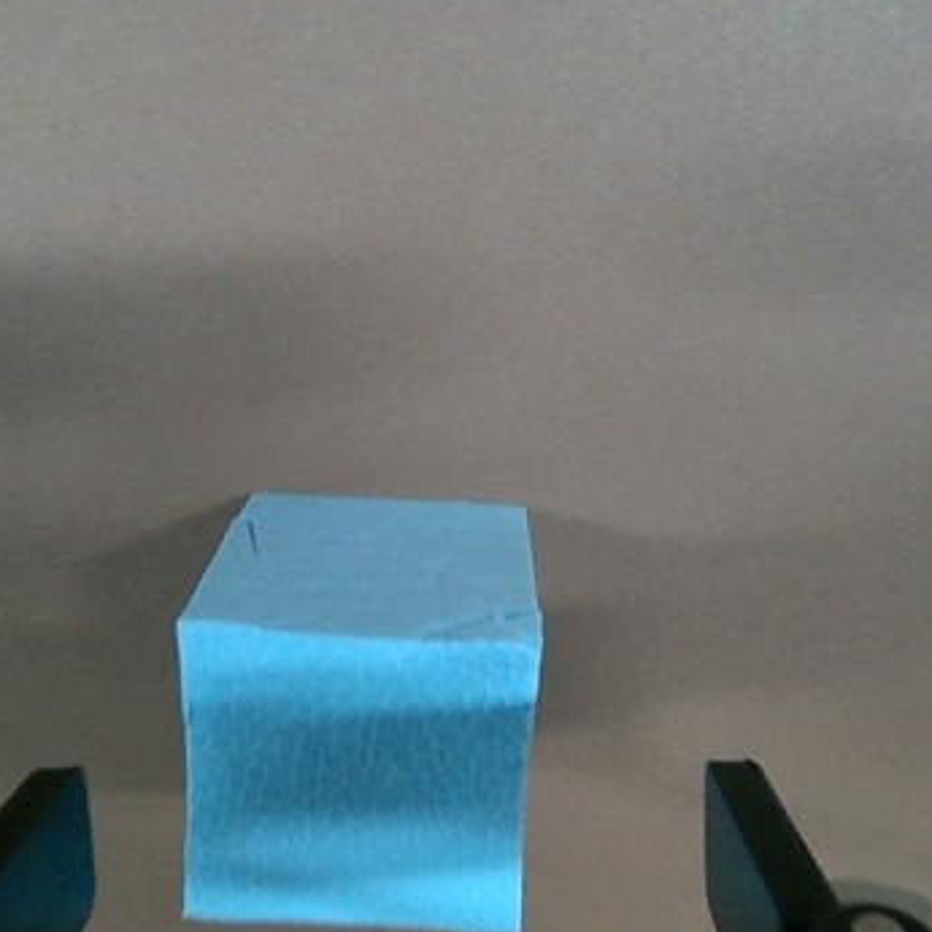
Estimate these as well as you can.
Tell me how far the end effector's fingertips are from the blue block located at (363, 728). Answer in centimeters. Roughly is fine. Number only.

1

